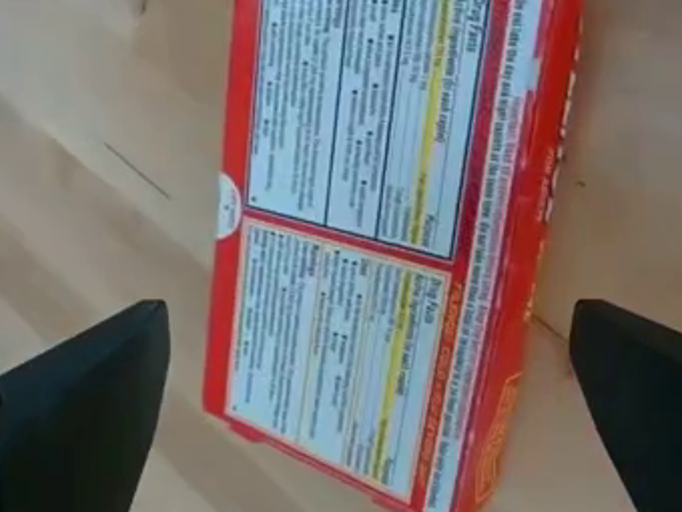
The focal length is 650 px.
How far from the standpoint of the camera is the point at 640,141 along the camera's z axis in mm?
123

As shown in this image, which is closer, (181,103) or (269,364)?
(269,364)

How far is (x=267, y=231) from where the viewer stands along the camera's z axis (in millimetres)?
138

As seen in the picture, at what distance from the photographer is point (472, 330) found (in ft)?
0.395

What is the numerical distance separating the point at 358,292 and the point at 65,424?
0.068 meters

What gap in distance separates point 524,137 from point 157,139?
122 millimetres

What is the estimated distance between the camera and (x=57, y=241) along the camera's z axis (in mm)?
232

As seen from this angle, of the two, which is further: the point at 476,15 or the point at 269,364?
the point at 269,364

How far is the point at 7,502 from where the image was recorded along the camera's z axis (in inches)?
2.40

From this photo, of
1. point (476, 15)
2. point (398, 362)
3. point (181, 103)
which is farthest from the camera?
point (181, 103)

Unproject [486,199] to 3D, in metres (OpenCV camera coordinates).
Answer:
(0.025, -0.010, 0.115)

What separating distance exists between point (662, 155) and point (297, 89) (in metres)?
0.070

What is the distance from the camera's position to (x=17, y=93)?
23.0 centimetres

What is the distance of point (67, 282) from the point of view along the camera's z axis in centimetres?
23.3

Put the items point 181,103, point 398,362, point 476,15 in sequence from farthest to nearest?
point 181,103 → point 398,362 → point 476,15

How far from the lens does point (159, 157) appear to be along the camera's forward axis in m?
0.196

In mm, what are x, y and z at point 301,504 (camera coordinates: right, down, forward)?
(-11, 70, 188)

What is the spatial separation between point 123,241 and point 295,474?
0.300ft

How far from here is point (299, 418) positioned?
5.59 inches

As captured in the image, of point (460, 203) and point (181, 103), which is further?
point (181, 103)

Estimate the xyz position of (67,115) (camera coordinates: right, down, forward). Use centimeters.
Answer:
(-9.2, -4.7, 21.7)

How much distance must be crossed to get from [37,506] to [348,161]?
8.1 cm

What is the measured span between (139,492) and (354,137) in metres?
0.165
